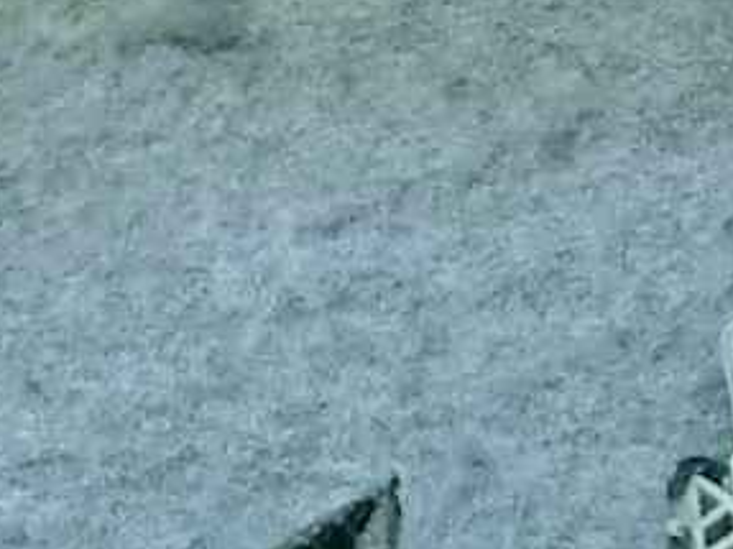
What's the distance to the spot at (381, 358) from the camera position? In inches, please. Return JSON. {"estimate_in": 8.9}
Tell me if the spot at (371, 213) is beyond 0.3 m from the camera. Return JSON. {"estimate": false}
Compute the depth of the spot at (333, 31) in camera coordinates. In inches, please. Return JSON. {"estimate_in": 11.0}
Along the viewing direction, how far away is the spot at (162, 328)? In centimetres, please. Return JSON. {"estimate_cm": 24.1}
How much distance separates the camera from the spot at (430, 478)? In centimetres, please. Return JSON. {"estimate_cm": 20.8}
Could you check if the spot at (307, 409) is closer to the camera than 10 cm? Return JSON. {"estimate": false}
